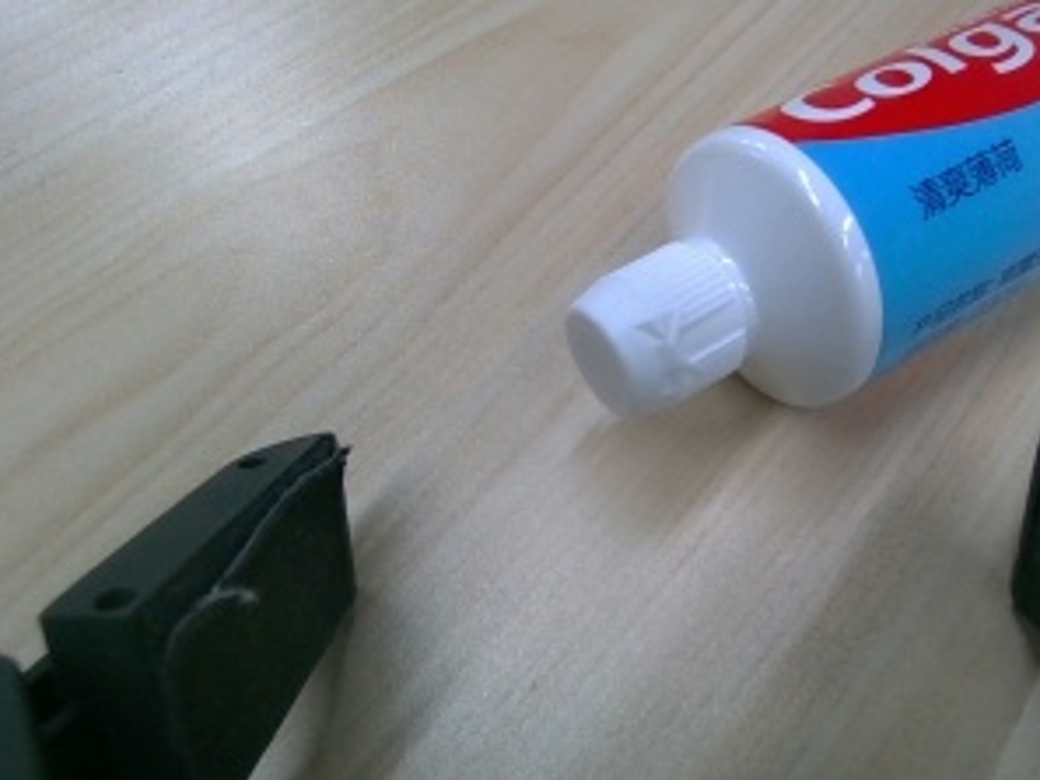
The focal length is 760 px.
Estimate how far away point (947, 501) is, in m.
0.113
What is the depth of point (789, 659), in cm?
10.4
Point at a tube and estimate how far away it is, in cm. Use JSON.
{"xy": [880, 208], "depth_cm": 8.7}
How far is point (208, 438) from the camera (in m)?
0.115
